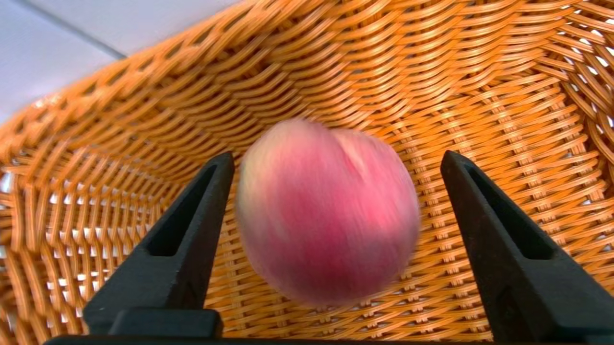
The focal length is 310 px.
Operator: Depth reading at the surface at column 441, row 152?
Robot: Approx. 16.2 centimetres
Operator: What depth would a depth sensor at the camera report for the surface at column 283, row 45?
Robot: Approx. 12.2 centimetres
Operator: Quick one: the surface at column 181, row 221 or the surface at column 66, row 274, which is farther out from the camera?
Robot: The surface at column 66, row 274
Operator: Estimate depth: the surface at column 521, row 146.
Robot: Approx. 15.4 centimetres
Operator: does the surface at column 57, row 185 sit further than 7.5 centimetres away from the lens
Yes or no?
Robot: Yes
Operator: Find the depth of the surface at column 468, row 68.
Robot: Approx. 15.2 centimetres
Operator: How far is it from the surface at column 468, row 68 over to the surface at column 57, row 185?
Robot: Approx. 20.5 centimetres
